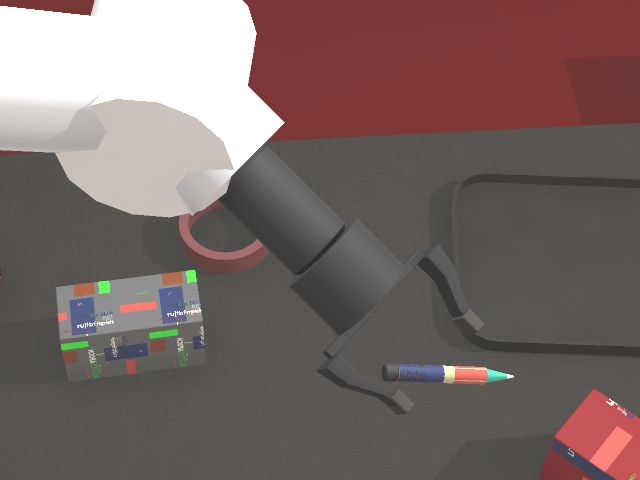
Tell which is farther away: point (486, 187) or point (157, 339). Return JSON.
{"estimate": "point (486, 187)"}
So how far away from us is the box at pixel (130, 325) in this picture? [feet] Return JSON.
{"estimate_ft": 4.0}
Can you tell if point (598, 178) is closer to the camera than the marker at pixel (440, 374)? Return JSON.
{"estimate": false}
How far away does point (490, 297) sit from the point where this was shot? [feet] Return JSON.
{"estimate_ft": 4.4}
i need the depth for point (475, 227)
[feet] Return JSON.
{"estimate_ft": 4.6}
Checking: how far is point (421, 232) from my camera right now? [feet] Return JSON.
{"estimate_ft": 4.6}
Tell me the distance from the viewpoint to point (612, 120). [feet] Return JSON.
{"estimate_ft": 7.8}
